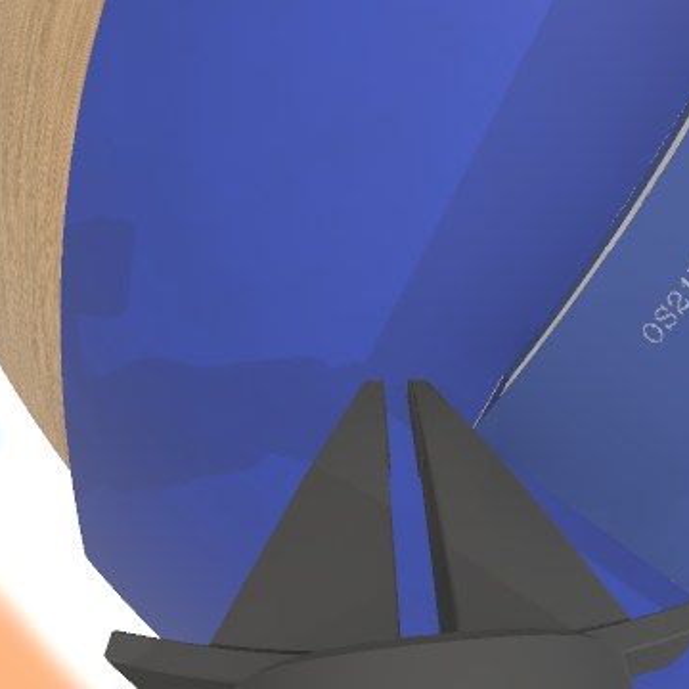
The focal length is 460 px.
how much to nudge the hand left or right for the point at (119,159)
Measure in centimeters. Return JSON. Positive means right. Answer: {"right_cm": -12.5}
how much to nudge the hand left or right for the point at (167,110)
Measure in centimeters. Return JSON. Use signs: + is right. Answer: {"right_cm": -8.8}
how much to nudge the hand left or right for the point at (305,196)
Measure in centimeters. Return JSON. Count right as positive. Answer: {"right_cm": -2.8}
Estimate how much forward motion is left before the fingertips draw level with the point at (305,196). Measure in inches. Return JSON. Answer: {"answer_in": 1.5}
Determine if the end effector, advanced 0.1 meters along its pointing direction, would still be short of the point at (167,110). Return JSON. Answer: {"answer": false}
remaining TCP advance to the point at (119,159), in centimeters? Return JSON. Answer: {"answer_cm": 9.6}
